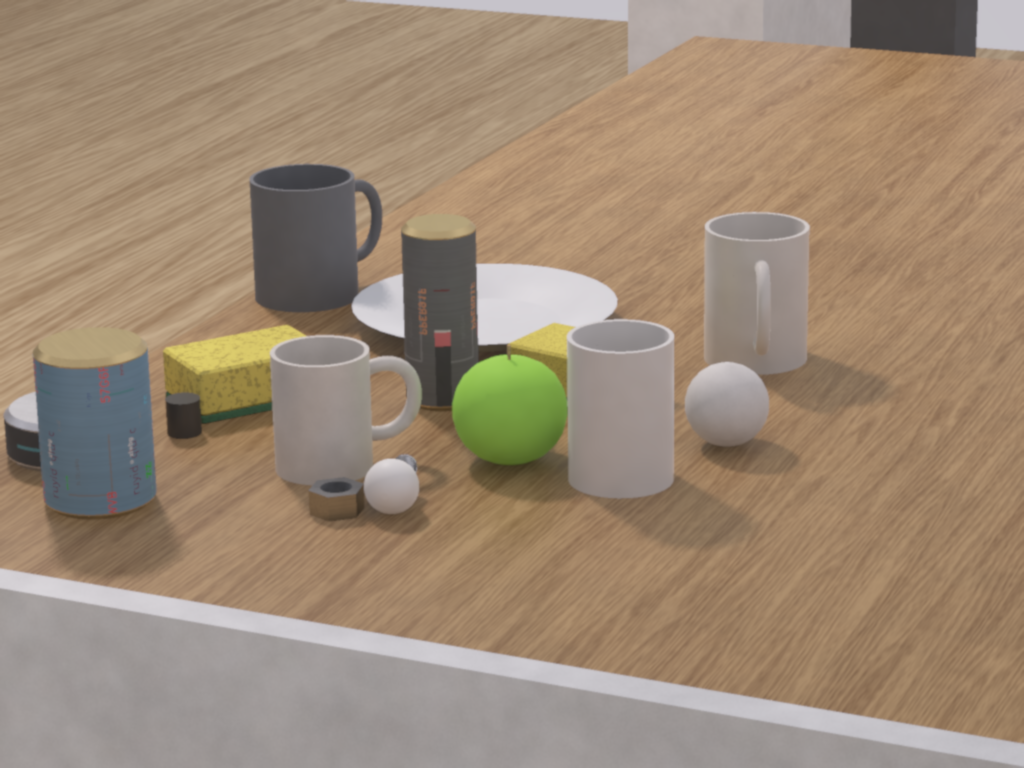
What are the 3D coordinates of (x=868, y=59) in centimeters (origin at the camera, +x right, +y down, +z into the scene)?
(38.7, -35.2, 305.7)

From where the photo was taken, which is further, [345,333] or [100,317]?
[100,317]

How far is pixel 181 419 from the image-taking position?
1.965 meters

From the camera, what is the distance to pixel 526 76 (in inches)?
247.22

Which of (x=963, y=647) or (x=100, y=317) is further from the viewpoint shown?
(x=100, y=317)

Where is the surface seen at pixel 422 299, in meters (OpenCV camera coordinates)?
(-0.063, -0.060, 1.987)

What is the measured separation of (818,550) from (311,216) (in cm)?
61.8

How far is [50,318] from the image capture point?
4670mm

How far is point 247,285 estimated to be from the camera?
15.837 feet

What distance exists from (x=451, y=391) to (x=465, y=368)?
1.9 cm

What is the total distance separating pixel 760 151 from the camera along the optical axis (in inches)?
106.02

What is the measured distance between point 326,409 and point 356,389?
0.081 feet

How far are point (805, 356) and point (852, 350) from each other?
0.154 ft

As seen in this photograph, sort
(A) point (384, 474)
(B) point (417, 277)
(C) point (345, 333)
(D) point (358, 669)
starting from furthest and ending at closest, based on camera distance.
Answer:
(C) point (345, 333) > (B) point (417, 277) > (A) point (384, 474) > (D) point (358, 669)

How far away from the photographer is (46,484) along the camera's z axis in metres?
1.837

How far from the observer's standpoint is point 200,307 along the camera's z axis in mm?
4714

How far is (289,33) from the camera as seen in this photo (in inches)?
265.62
